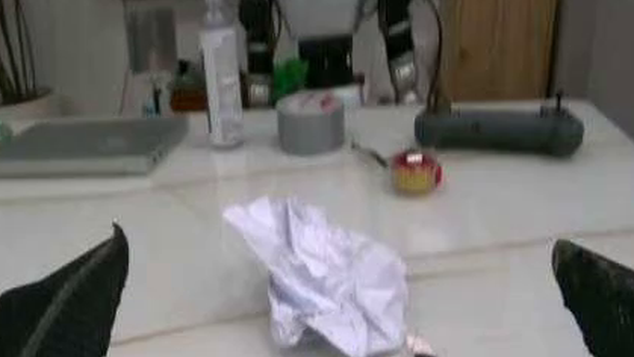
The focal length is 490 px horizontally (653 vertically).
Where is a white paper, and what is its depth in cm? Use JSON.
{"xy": [338, 283], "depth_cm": 41.9}
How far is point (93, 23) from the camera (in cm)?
261.7
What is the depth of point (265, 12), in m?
1.025
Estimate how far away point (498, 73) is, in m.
2.116
